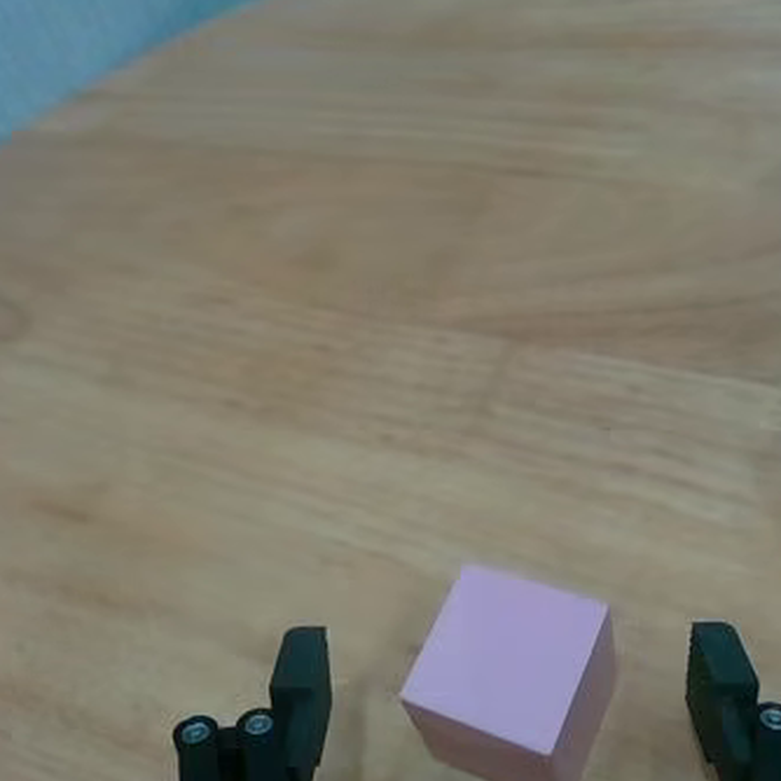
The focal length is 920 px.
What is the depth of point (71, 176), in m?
0.376
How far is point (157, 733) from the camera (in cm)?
20.2
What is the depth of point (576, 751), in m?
0.171
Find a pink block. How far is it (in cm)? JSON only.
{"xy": [515, 667], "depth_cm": 16.4}
